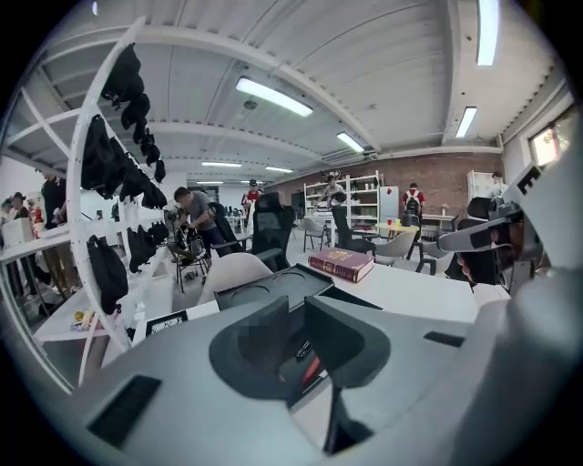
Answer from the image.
Is the camera more than 700 centimetres away from the point at 252,132? (Y/N)
N
Compute the depth of the point at 180,142 in camera coordinates. Round it. Say it as you would aloud.
Two hundred thirty centimetres
Does the point at 396,279 lie beyond 83 centimetres of the camera? (Y/N)
N
How much extra distance from the camera does the point at 398,205 have compared with the point at 342,124? Round it. Say it as you would aloud.
Eighty-two centimetres
Checking: how far is the point at 213,146 from my camera right now? Round it. Say it as you would aloud.
Two hundred ninety-four centimetres
Give me the range from the camera to the point at 384,117. Round it. Say it as you would aloud.
Two hundred five centimetres
what's the real distance the point at 252,132 to the point at 398,205
Round it. Say it as you would aloud.
Four hundred twenty-eight centimetres
